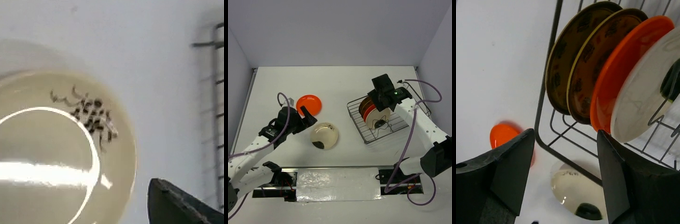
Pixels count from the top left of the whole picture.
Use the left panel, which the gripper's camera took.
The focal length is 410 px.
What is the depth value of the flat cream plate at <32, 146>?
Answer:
26.1 cm
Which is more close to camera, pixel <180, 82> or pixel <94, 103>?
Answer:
Pixel <94, 103>
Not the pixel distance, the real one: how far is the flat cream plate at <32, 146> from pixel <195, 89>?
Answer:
17.8 cm
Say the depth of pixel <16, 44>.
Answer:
25.3 cm
